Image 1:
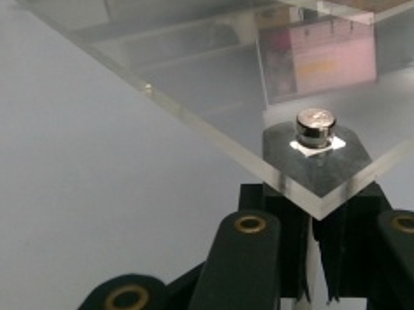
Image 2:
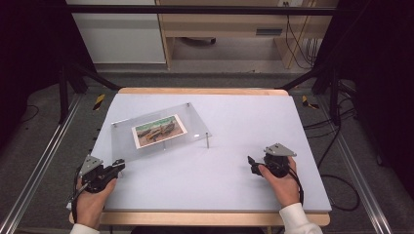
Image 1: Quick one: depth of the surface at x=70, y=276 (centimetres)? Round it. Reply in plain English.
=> Maybe 13 centimeters.
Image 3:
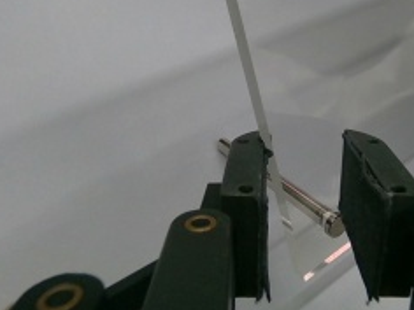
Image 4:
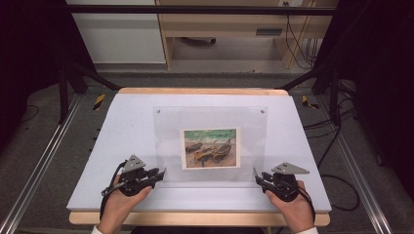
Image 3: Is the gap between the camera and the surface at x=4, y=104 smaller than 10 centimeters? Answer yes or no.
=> no
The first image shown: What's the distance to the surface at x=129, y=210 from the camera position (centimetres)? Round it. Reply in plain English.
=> I'd say 15 centimeters.
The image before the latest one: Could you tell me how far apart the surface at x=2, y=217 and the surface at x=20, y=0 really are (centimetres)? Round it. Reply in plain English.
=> Estimated: 12 centimeters.
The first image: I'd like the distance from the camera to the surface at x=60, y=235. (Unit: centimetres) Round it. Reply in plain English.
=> Depth: 14 centimeters.
